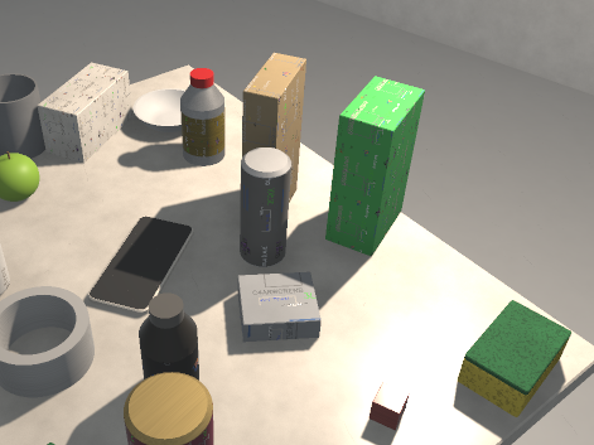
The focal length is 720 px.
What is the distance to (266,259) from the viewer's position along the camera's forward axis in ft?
2.66

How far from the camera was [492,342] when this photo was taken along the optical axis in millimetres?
705

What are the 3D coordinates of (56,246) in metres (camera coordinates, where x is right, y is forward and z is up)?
(-0.280, 0.828, -0.028)

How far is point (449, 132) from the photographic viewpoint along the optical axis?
2.56 m

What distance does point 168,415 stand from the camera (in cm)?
52.3

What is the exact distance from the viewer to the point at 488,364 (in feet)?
2.24

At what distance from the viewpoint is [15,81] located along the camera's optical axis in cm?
95.4

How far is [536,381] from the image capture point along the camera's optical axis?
67.4 cm

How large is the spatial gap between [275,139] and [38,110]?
13.74 inches

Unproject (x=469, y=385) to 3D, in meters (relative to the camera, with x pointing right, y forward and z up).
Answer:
(0.166, 0.707, -0.157)

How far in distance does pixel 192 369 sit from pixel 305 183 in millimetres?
365

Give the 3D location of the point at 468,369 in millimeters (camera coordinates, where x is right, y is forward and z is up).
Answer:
(163, 697, -140)

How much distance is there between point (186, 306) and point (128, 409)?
249 mm

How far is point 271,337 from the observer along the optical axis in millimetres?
738

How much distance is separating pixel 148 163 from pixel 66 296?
11.89 inches

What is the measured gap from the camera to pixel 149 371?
644 mm

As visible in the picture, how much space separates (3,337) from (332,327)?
1.086 ft
